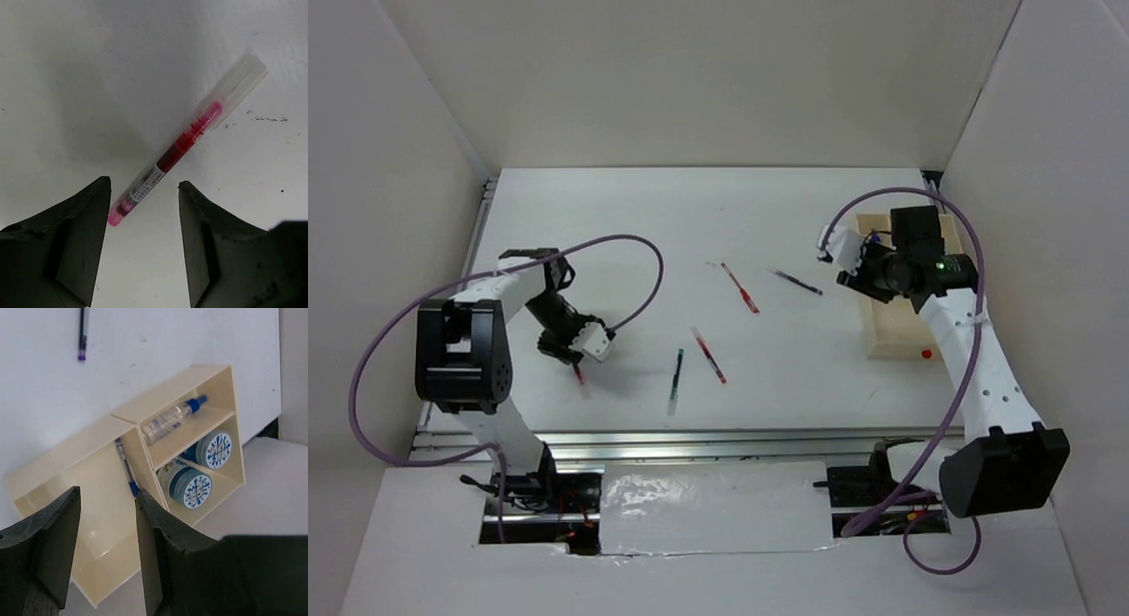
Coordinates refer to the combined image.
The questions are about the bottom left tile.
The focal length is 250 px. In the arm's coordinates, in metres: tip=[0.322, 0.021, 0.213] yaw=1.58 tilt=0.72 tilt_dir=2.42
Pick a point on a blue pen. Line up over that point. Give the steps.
Blue pen: pixel (129, 475)
Where the gripper would land: (32, 426)
Gap right in the picture ≈ 0.139 m
Gap up in the picture ≈ -0.092 m
Picture right, in the arm's axes = (cos(yaw), sin(yaw)) = (cos(1.58), sin(1.58)) = (-0.009, 1.000)
Picture up, in the arm's axes = (-sin(yaw), cos(yaw)) = (-1.000, -0.009)
Move = gap right · picture right + gap up · picture up = 0.139 · (-0.009, 1.000) + (-0.092) · (-1.000, -0.009) = (0.091, 0.140) m
Target = tip + move = (0.322, 0.021) + (0.091, 0.140) = (0.413, 0.161) m
Distance to move = √(0.091² + 0.140²) = 0.167 m
Lined up before moving (within 0.02 m)? 0.167 ≥ 0.02, so no
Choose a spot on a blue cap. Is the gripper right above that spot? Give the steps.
Blue cap: pixel (193, 405)
Where the gripper would land: (32, 426)
Gap right in the picture ≈ 0.244 m
Gap up in the picture ≈ 0.013 m
Picture right, in the arm's axes = (cos(yaw), sin(yaw)) = (cos(1.58), sin(1.58)) = (-0.009, 1.000)
Picture up, in the arm's axes = (-sin(yaw), cos(yaw)) = (-1.000, -0.009)
Move = gap right · picture right + gap up · picture up = 0.244 · (-0.009, 1.000) + 0.013 · (-1.000, -0.009) = (-0.015, 0.244) m
Target = tip + move = (0.322, 0.021) + (-0.015, 0.244) = (0.307, 0.265) m
Distance to move = √((-0.015)² + 0.244²) = 0.244 m
Lined up (within 0.02 m)? 0.244 ≥ 0.02, so no
